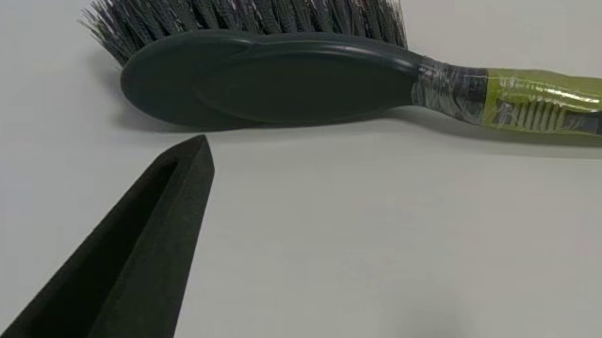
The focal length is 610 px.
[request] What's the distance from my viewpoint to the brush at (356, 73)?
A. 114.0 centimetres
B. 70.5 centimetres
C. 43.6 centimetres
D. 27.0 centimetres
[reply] D. 27.0 centimetres
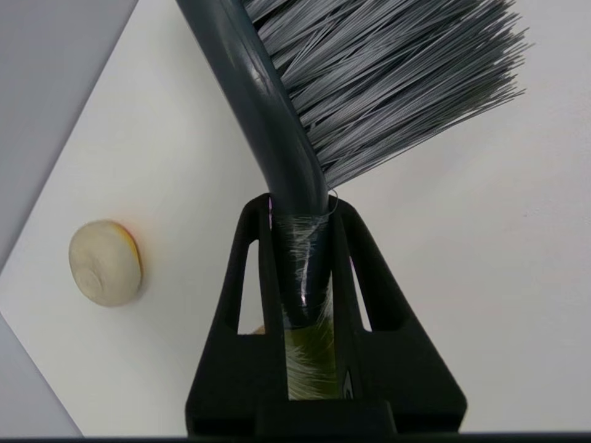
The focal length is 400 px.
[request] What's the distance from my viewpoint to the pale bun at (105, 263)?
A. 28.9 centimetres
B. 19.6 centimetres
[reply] A. 28.9 centimetres
